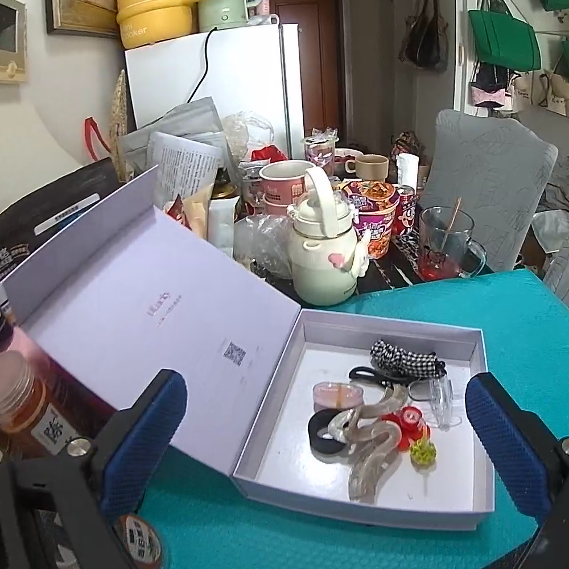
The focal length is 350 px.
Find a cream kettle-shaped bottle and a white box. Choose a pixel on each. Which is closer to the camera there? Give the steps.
Cream kettle-shaped bottle: at (325, 250), depth: about 45.3 cm
White box: at (123, 296), depth: about 29.0 cm
Comparison: 29.0 < 45.3
Closer: white box
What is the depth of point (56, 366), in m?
0.26
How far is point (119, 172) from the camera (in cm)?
55.0
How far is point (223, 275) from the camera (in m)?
0.38
